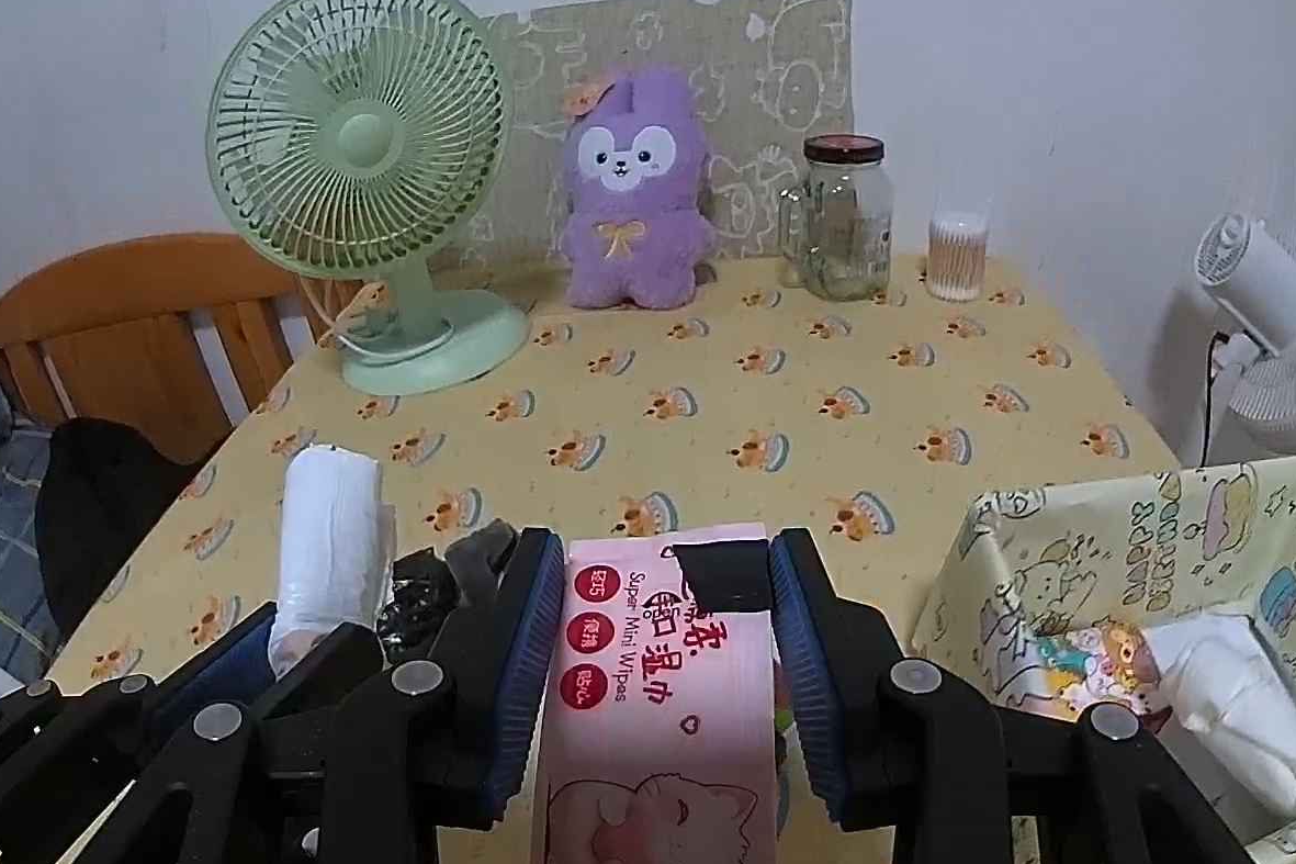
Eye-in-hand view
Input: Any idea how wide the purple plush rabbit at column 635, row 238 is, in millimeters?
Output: 119 mm
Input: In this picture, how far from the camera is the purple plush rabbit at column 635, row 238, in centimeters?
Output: 58.9 cm
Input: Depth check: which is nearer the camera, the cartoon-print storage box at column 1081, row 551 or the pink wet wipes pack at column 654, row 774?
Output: The pink wet wipes pack
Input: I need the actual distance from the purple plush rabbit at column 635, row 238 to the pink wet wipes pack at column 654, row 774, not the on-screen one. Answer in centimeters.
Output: 52.7 cm
